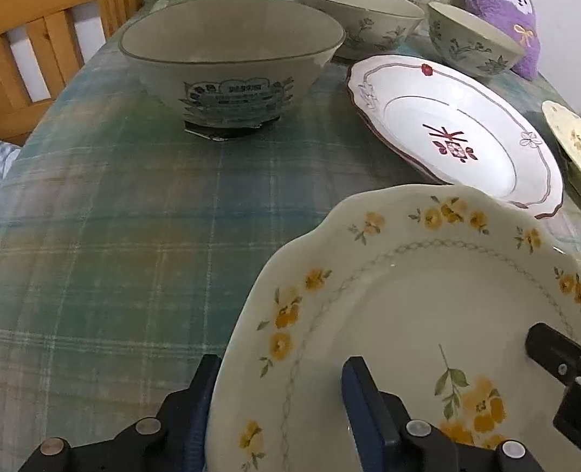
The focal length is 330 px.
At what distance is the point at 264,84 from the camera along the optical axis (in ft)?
0.47

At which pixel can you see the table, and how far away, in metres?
(103, 251), 0.149 metres

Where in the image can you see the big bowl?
(232,56)

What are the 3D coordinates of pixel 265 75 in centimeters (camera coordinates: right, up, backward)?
(-1.0, 7.3, -13.8)

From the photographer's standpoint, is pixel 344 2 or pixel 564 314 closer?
pixel 564 314

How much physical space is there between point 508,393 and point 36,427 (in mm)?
219

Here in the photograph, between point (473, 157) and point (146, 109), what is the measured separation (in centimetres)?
24.3

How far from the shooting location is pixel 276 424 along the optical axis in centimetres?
9.7

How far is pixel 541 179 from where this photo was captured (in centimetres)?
19.2

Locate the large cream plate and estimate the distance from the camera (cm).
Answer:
[413, 359], 12.7 cm

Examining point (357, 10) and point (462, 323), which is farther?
point (357, 10)

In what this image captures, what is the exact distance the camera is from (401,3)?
10.58 inches

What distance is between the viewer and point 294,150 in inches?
7.97

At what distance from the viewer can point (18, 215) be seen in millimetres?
156

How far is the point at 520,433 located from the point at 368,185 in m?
0.16

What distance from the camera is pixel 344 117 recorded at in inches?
9.05

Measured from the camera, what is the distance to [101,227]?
157 mm

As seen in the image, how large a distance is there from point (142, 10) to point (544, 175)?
52.5 centimetres

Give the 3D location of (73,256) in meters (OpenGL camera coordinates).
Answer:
(-0.112, -0.007, -0.146)

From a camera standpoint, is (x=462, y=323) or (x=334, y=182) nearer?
(x=462, y=323)
